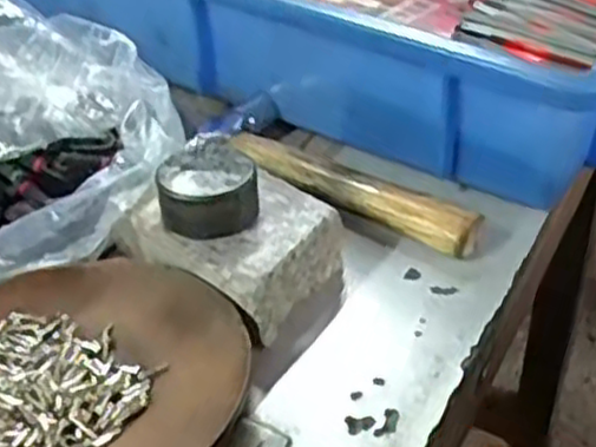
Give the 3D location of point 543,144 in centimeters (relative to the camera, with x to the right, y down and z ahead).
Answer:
(10.6, -3.4, 34.9)

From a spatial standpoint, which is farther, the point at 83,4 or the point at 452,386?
the point at 83,4

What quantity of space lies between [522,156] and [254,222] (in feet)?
0.406

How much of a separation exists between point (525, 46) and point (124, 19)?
0.234 m

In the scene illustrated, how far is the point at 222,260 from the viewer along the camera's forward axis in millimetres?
313

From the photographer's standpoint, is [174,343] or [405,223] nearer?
[174,343]

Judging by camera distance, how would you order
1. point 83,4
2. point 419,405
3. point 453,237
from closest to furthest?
point 419,405, point 453,237, point 83,4

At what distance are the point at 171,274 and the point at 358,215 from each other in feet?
0.303

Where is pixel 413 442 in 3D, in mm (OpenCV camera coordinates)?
(39, 73, 276)

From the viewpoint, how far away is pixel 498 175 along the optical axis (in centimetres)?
37.6

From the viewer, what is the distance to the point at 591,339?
1.286 metres

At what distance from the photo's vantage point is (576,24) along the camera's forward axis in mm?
510

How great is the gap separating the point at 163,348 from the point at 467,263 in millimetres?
132

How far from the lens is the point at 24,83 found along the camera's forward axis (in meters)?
0.391

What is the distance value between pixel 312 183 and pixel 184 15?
0.397 ft

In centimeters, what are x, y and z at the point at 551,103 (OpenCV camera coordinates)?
(10.3, -4.9, 32.8)

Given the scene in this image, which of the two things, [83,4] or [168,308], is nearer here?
[168,308]

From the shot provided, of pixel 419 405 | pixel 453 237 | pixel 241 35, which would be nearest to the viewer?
pixel 419 405

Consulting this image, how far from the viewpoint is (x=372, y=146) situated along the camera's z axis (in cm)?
41.9

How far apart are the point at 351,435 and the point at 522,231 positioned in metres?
0.139

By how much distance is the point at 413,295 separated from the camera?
0.337m

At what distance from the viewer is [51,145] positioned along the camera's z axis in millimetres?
382

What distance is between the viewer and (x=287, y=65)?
0.417m
